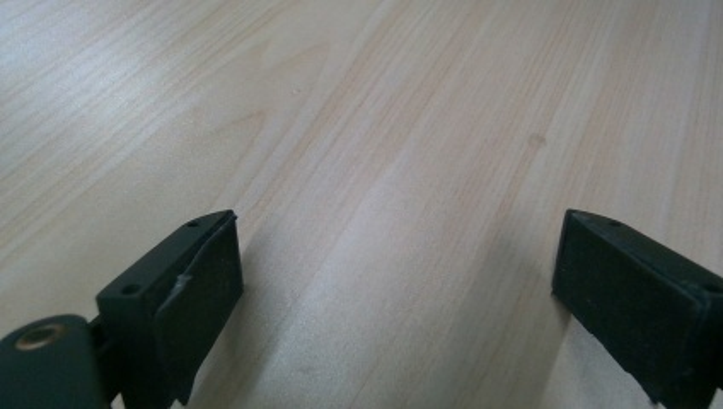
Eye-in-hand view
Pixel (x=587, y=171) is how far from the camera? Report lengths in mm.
123 mm
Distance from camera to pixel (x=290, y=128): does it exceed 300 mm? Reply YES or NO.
NO
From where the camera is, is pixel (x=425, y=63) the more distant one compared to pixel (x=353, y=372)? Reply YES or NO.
YES
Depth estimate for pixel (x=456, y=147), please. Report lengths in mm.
127 mm
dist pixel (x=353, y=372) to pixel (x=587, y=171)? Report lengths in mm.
99 mm
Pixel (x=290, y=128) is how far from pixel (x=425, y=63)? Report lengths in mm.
60 mm
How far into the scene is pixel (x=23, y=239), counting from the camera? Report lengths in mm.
111 mm
